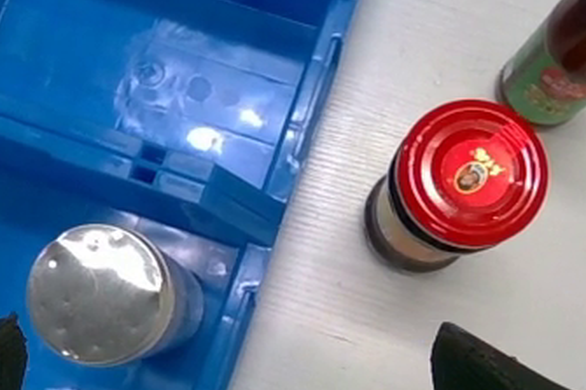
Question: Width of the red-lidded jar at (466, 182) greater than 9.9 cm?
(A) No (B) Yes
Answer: A

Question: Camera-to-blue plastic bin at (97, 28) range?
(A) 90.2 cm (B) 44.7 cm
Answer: B

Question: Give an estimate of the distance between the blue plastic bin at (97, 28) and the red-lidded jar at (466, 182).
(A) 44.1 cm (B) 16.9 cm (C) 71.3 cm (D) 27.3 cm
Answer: D

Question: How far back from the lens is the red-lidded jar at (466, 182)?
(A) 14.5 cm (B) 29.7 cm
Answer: B

